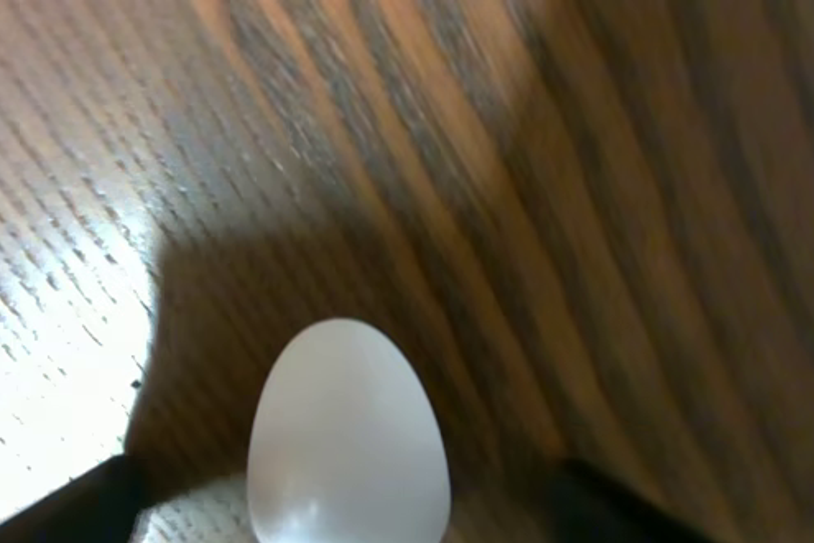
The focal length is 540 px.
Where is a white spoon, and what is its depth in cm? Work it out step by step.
Location: (347, 469)
Endpoints: (248, 457), (444, 453)
Apparent span = √((444 - 248)² + (457 - 453)²) = 196 px
Physical span ≈ 3.3 cm
Distance from the camera = focal length × physical span / apparent span = 540 × 3.3 / 196 = 9.1 cm
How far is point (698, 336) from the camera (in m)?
0.088
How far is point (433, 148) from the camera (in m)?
0.079
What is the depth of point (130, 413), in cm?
9.3
